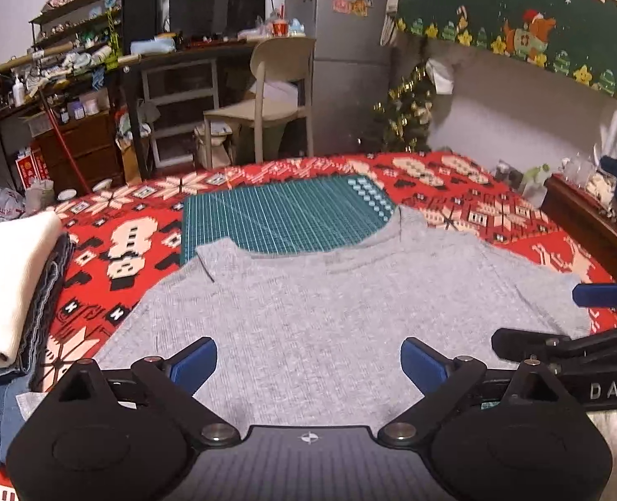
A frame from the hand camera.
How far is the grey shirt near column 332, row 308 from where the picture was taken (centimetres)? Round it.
27 centimetres.
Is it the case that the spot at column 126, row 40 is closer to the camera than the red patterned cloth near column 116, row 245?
No.
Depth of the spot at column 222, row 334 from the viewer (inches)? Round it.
10 inches.
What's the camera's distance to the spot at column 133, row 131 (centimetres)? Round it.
131 centimetres.
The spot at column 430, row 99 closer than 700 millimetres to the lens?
No.
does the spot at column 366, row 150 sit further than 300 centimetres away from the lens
No.
